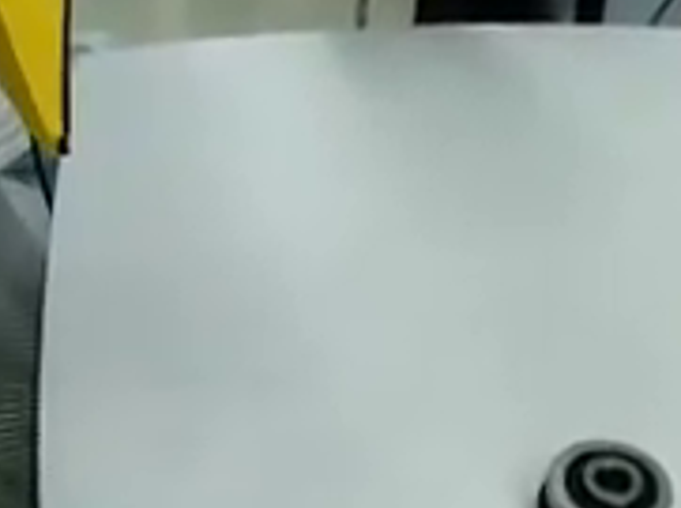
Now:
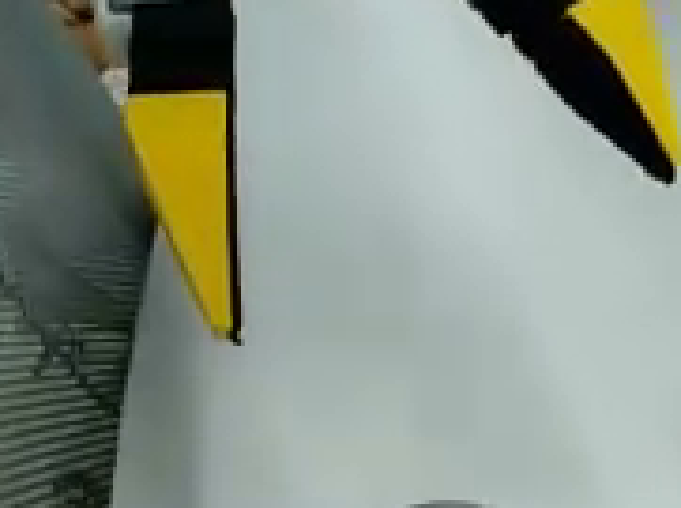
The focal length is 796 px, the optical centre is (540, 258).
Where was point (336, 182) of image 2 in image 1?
[199, 260]
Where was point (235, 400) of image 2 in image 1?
[135, 465]
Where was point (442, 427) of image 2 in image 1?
[309, 480]
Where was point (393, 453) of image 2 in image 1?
[272, 504]
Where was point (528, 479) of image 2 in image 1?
out of view
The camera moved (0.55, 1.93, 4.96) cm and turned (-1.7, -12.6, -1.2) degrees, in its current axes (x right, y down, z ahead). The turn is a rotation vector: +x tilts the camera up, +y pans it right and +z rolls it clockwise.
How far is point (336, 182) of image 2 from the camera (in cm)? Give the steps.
In image 1: (199, 260)
Lens distortion: too large to triangulate
Depth ≈ 32.1 cm
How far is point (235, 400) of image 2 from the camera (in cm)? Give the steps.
In image 1: (135, 465)
Lens distortion: too large to triangulate
Depth ≈ 22.0 cm
